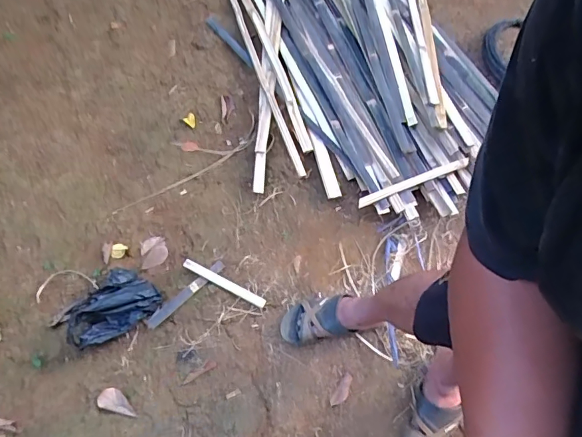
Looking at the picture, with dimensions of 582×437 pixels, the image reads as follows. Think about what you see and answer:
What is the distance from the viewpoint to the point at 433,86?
1.378m

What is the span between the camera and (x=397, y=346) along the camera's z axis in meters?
1.150

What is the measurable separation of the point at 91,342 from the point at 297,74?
0.972m

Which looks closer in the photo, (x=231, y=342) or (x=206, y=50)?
(x=231, y=342)

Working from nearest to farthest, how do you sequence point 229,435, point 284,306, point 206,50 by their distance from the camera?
point 229,435 → point 284,306 → point 206,50

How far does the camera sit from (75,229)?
4.313 feet

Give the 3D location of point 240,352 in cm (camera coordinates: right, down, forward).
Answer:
(-12.9, 34.0, 116.2)

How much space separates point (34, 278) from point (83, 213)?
21.8cm

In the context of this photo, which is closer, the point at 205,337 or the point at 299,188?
the point at 205,337

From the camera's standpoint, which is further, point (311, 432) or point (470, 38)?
point (470, 38)

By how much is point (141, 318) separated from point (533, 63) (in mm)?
1144

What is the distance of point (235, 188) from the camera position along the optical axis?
1340mm

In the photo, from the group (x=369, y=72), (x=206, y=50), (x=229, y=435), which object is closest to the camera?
(x=229, y=435)

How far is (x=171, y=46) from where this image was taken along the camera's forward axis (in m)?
1.524

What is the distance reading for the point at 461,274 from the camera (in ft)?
1.232

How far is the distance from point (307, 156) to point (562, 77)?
1.130 meters

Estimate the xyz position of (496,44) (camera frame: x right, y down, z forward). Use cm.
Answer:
(68.1, -57.6, 151.5)

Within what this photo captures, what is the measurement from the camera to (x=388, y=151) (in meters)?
1.321

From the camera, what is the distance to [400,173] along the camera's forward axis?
1.289 metres

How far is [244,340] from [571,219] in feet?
3.425

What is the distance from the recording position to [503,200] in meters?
0.292

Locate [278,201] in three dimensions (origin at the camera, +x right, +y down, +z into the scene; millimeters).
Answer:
(-35, -50, 1316)

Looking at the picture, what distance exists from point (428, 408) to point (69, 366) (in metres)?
0.891
